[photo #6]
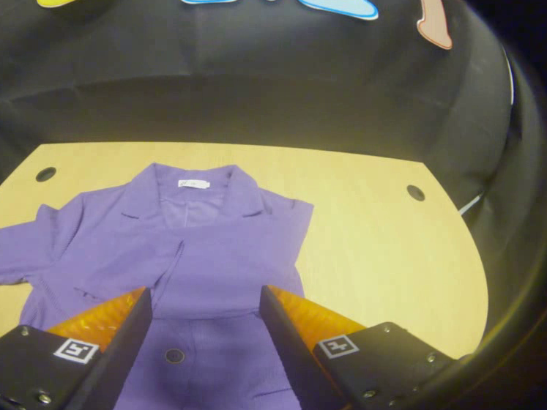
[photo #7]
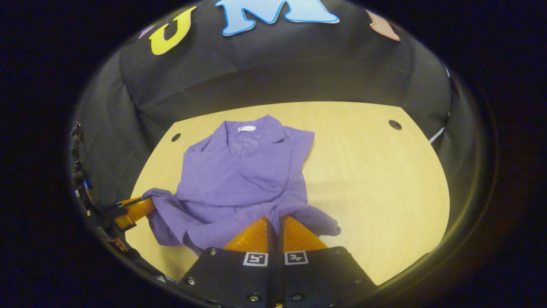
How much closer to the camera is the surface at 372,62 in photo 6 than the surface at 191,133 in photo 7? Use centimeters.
10.1 cm

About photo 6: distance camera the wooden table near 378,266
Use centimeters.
35.6 cm

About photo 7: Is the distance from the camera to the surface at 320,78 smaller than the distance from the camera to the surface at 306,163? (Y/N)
N

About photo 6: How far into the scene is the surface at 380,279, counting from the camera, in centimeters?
33.8 cm

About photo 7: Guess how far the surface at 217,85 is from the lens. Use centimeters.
45.0 cm

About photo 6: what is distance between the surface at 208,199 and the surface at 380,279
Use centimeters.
32.7 cm

